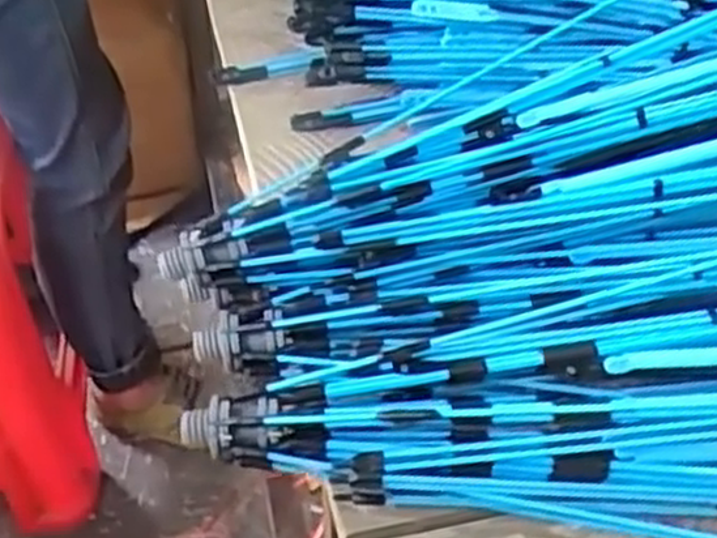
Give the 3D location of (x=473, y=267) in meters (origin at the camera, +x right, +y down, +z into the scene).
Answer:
(0.048, -0.001, 0.419)

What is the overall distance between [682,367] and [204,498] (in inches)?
39.91

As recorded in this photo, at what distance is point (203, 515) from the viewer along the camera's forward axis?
50.53 inches

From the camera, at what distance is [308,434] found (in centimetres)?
37.9

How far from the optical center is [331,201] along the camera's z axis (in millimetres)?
405

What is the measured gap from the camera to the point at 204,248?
41.2 cm

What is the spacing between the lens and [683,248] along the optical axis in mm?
420

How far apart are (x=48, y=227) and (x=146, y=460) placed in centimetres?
34.7

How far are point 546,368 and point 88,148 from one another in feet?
2.856

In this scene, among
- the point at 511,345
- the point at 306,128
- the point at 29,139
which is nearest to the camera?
the point at 511,345

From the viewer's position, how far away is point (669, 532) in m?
0.384

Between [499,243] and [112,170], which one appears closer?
[499,243]

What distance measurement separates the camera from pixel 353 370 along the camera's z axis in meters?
0.385

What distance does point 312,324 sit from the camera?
0.410 metres

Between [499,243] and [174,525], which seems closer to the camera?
[499,243]

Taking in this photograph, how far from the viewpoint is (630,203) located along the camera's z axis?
0.413m

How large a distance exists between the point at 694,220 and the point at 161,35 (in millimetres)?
1135

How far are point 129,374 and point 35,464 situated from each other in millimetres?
152

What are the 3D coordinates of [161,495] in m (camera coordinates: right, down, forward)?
(-0.252, 0.289, 1.309)

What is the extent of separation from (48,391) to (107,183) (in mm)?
257

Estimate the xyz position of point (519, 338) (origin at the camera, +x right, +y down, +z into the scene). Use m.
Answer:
(0.062, 0.027, 0.388)

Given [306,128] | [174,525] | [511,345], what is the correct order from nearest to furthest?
[511,345] → [306,128] → [174,525]

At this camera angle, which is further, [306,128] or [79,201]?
[79,201]
